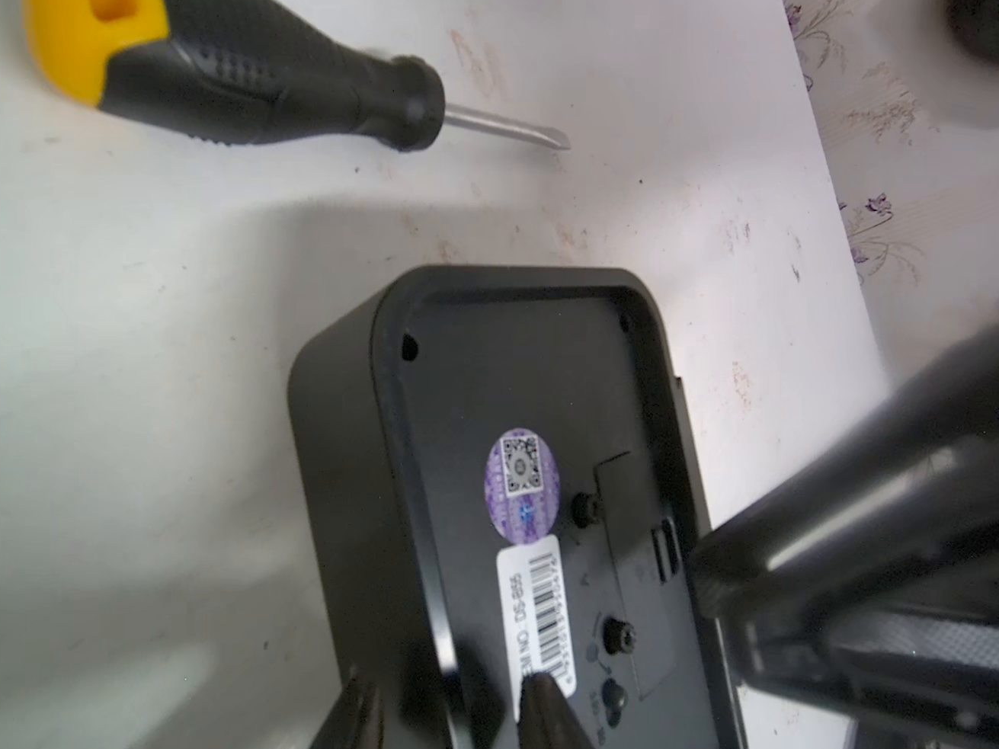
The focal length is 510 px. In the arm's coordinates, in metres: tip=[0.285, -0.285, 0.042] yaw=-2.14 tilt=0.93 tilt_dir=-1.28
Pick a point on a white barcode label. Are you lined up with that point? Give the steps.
White barcode label: at (539, 615)
Spot straight below the gripper: (455, 696)
Gap right in the picture: about 0.019 m
Gap up in the picture: about 0.011 m
Picture right, in the arm's axes = (cos(yaw), sin(yaw)) = (cos(-2.14), sin(-2.14)) = (-0.539, -0.842)
Picture up, in the arm's axes = (-sin(yaw), cos(yaw)) = (0.842, -0.539)
Move = gap right * picture right + gap up * picture up = 0.019 * (-0.539, -0.842) + 0.011 * (0.842, -0.539) = (-0.001, -0.022) m
Target = tip + move = (0.285, -0.285) + (-0.001, -0.022) = (0.284, -0.307) m
Distance to move = sqrt((-0.001)^2 + (-0.022)^2) = 0.022 m
Lined up (within 0.02 m)? 0.022 >= 0.02, so no
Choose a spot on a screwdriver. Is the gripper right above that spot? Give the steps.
Screwdriver: at (238, 67)
Spot straight below the gripper: (455, 696)
Gap right in the picture: about -0.043 m
Gap up in the picture: about 0.107 m
Picture right, in the arm's axes = (cos(yaw), sin(yaw)) = (cos(-2.14), sin(-2.14)) = (-0.539, -0.842)
Picture up, in the arm's axes = (-sin(yaw), cos(yaw)) = (0.842, -0.539)
Move = gap right * picture right + gap up * picture up = -0.043 * (-0.539, -0.842) + 0.107 * (0.842, -0.539) = (0.113, -0.021) m
Target = tip + move = (0.285, -0.285) + (0.113, -0.021) = (0.398, -0.306) m
Distance to move = sqrt(0.113^2 + (-0.021)^2) = 0.115 m
Lined up (within 0.02 m)? 0.115 >= 0.02, so no
